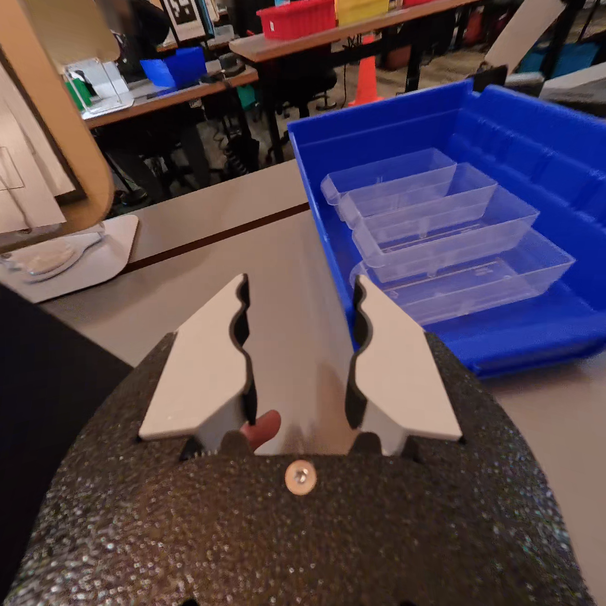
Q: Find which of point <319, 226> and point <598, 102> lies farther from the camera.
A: point <598, 102>
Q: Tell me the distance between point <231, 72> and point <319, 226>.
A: roughly 148.4 cm
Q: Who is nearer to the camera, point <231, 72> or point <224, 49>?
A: point <231, 72>
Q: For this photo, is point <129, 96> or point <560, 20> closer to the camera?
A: point <129, 96>
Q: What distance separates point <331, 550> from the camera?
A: roughly 4.1 cm
